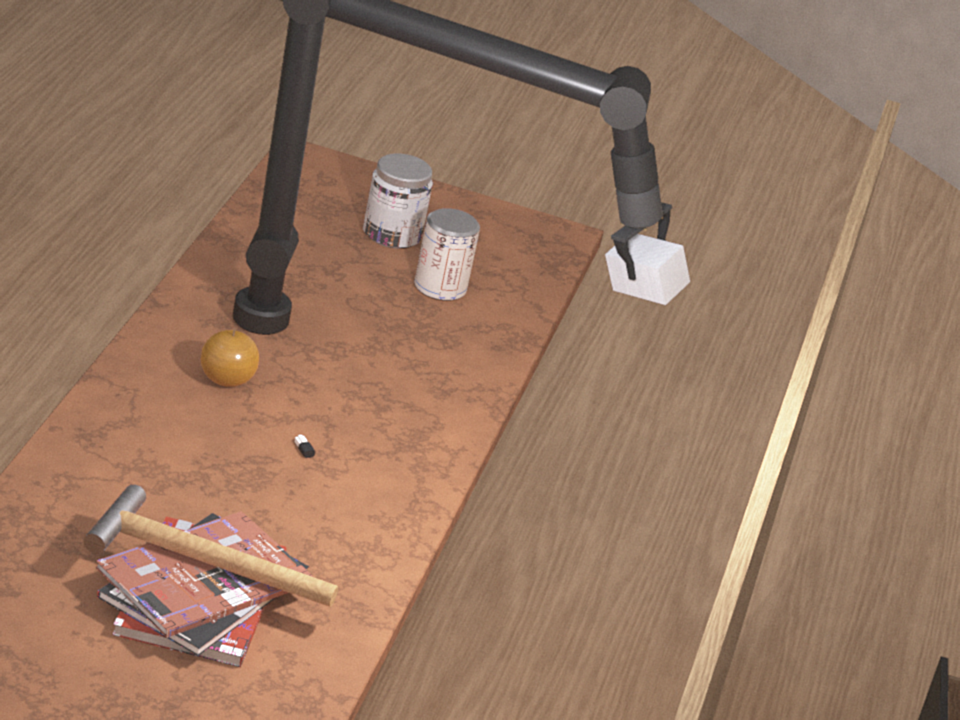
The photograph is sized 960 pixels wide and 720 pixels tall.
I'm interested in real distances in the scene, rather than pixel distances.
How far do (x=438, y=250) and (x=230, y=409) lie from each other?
43.3cm

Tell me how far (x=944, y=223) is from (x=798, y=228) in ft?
1.194

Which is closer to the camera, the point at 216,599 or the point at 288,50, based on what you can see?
the point at 216,599

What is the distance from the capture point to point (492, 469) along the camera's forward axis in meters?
4.421

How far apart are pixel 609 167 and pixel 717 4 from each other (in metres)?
0.925

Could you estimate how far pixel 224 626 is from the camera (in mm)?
2816

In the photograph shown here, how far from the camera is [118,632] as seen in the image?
2.809 metres

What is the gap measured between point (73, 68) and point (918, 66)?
73.44 inches

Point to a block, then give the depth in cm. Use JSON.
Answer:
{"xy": [650, 269], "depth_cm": 323.6}

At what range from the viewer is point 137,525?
2.888 m

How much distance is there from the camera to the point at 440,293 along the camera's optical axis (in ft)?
11.575

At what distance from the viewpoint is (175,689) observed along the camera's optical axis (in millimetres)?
2753

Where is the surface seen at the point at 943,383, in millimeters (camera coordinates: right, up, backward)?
(898, -46, -4951)

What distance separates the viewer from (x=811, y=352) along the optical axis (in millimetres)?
2959

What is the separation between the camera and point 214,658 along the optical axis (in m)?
2.806

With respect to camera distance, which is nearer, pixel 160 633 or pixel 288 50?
pixel 160 633

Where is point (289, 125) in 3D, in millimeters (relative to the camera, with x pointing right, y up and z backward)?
(-241, 296, -3229)

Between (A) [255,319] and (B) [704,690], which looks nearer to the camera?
(B) [704,690]

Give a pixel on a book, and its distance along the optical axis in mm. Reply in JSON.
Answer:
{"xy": [193, 582], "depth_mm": 2855}
